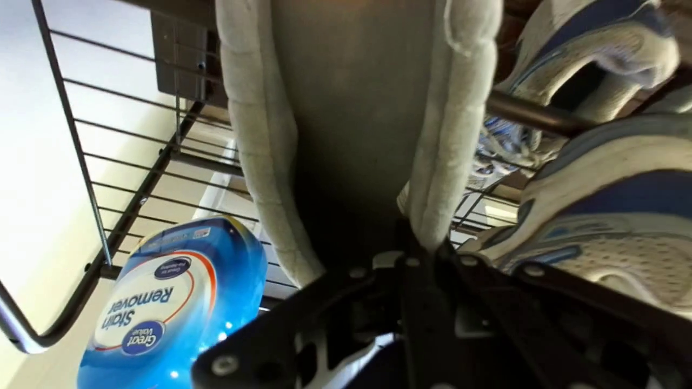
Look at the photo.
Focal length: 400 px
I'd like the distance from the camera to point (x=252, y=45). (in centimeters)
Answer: 11.9
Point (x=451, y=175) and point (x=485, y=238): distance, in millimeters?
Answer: 195
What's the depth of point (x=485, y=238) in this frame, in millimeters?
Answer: 303
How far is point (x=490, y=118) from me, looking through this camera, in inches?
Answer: 13.9
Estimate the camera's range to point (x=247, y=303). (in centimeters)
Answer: 28.9
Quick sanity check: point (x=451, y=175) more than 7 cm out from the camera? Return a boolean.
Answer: true
